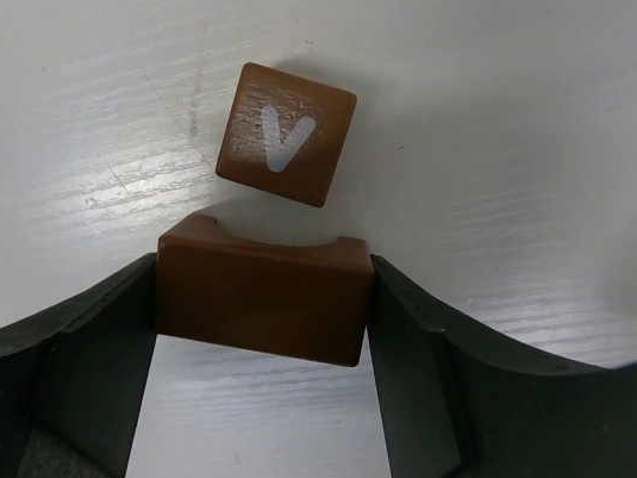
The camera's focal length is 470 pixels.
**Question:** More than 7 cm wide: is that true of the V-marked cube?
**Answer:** No

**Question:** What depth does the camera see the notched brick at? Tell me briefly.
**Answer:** It's roughly 12.7 cm from the lens.

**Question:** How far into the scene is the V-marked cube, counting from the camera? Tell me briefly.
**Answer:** Somewhere near 11.8 cm.

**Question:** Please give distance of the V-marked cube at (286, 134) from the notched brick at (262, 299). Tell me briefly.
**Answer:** Best guess: 4.5 cm.

